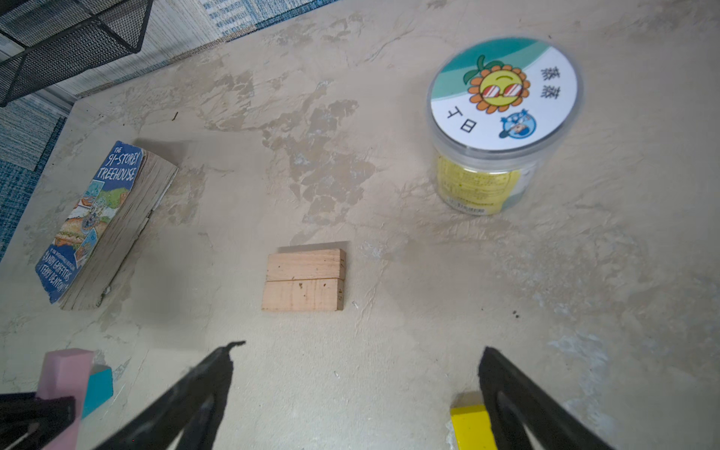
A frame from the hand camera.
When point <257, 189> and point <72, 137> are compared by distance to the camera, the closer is point <257, 189>.
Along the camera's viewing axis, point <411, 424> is 183mm out.
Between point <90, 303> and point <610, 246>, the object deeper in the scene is point <90, 303>.
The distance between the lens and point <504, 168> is 145mm.
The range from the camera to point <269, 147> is 314mm.
